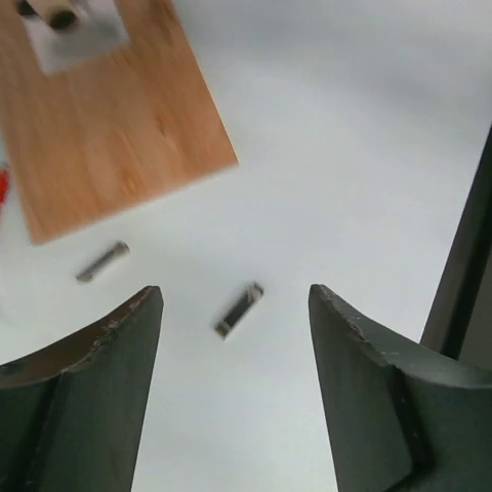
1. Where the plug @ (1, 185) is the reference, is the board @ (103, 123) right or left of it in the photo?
Right
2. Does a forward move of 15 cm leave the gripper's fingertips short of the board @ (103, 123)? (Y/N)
Y
